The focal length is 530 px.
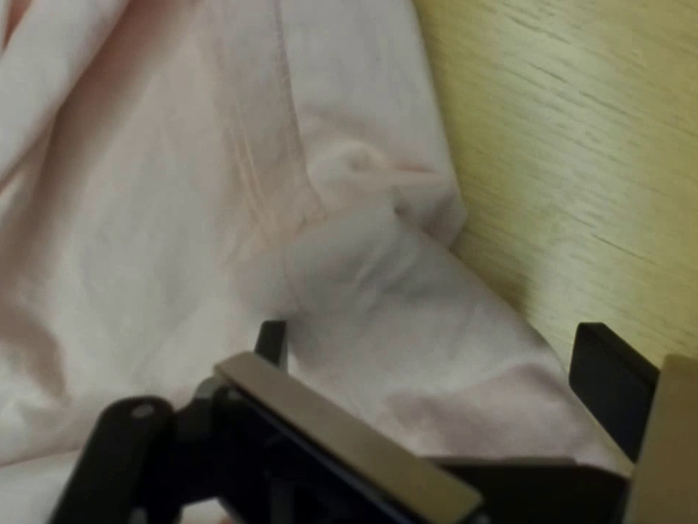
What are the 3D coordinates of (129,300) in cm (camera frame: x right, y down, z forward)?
(-8.2, 1.4, 19.6)

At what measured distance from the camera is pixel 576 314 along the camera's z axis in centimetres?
19.3

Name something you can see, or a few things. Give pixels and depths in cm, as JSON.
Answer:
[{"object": "pale pink shirt", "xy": [155, 255], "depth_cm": 19.2}]

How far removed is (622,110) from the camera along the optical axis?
18.2 centimetres

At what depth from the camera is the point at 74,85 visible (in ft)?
0.59

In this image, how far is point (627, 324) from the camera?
0.19 meters

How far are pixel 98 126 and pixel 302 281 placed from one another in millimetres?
92

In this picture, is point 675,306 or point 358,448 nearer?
point 358,448

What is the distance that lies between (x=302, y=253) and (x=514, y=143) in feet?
0.27

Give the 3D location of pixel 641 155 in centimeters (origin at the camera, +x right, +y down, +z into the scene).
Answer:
(9.9, -3.6, 18.5)

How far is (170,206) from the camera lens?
0.617ft

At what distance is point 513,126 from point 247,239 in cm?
9.8

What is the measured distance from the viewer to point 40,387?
19.7 cm

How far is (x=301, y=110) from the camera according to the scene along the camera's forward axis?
0.18 m

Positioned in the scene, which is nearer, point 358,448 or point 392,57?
point 358,448

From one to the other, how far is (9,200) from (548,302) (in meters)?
0.19

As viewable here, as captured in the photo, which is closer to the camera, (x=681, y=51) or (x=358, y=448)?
(x=358, y=448)

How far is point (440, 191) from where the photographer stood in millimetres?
173
